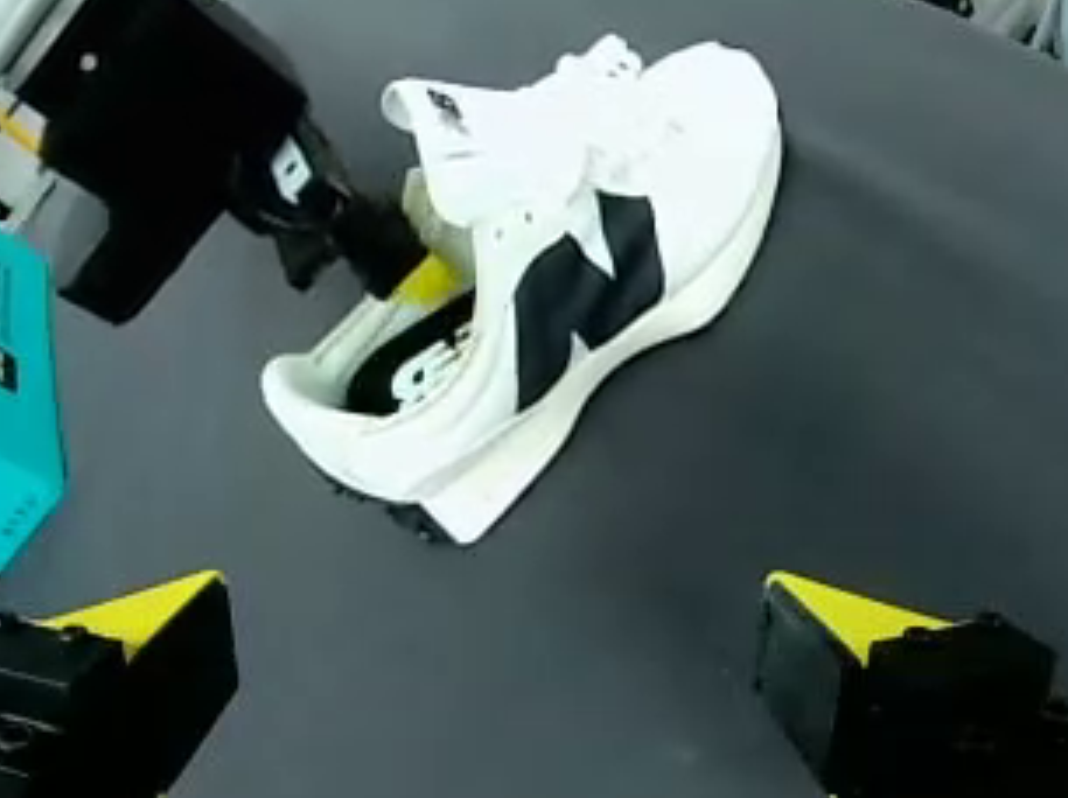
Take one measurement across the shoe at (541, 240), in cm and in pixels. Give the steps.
Physical span ≈ 24.6 cm
Edge pixels: (419, 522), (626, 47)
Span in the image = √((626 − 419)² + (522 − 47)²) = 518 px
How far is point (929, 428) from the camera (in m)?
0.266
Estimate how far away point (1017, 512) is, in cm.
23.1
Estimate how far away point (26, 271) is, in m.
0.720
